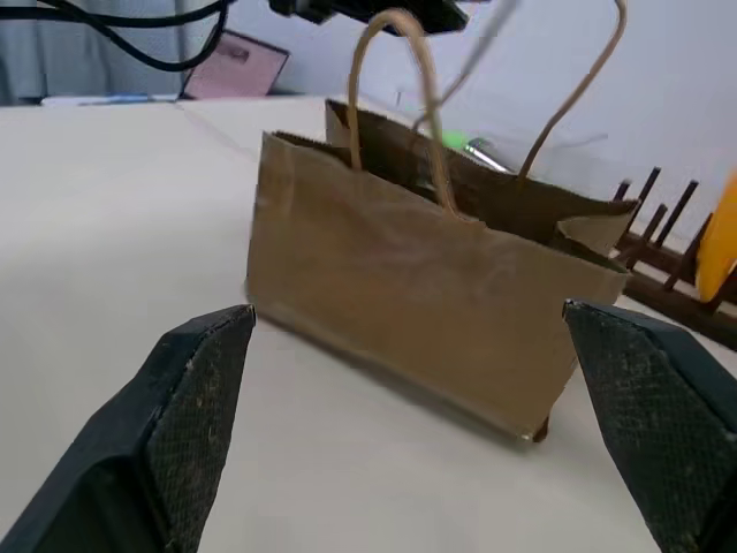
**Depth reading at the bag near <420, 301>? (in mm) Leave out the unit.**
246

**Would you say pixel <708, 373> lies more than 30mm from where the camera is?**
yep

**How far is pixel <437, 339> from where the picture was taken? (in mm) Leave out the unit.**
249

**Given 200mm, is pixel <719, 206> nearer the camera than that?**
nope

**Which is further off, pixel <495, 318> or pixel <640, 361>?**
pixel <495, 318>

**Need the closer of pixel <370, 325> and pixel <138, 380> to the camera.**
pixel <138, 380>

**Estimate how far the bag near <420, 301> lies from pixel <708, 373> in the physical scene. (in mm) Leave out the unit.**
181

